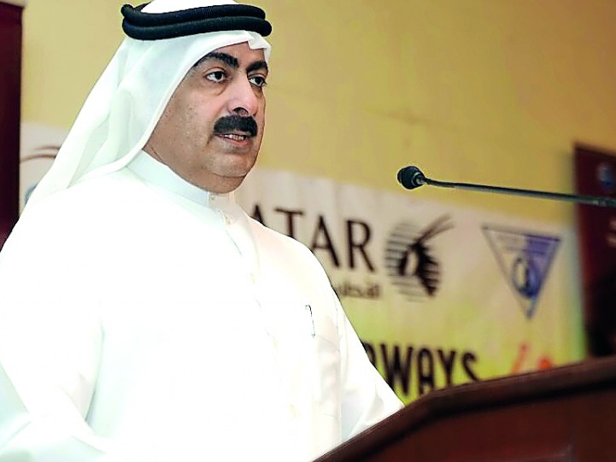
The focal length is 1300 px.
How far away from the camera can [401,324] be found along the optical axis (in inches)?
179

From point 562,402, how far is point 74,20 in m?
2.97

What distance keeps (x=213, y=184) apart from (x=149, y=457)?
0.74 meters

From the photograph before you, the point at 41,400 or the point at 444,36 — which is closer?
the point at 41,400

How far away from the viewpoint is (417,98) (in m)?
4.89

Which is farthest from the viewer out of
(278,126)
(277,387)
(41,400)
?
(278,126)

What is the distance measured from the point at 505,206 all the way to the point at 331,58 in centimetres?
93

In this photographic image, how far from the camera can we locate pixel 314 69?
4568 millimetres

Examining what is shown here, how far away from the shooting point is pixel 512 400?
132 cm

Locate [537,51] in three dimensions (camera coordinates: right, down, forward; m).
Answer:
(0.93, -0.73, 5.36)

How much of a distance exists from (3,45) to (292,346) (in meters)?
1.74

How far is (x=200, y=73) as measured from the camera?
97.5 inches

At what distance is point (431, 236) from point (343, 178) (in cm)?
41

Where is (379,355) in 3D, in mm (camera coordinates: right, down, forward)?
(244, 425, 4439)

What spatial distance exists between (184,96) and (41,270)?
517mm

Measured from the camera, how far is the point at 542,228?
16.8ft

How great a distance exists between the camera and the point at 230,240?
8.01ft

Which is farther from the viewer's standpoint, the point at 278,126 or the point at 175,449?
the point at 278,126

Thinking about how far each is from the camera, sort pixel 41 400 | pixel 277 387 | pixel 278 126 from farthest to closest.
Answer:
pixel 278 126, pixel 277 387, pixel 41 400

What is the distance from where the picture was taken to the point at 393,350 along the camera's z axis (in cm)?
449

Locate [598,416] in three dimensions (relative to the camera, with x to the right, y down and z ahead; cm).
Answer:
(28, 18, 125)

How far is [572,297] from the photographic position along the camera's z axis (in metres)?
5.16

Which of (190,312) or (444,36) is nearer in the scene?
(190,312)
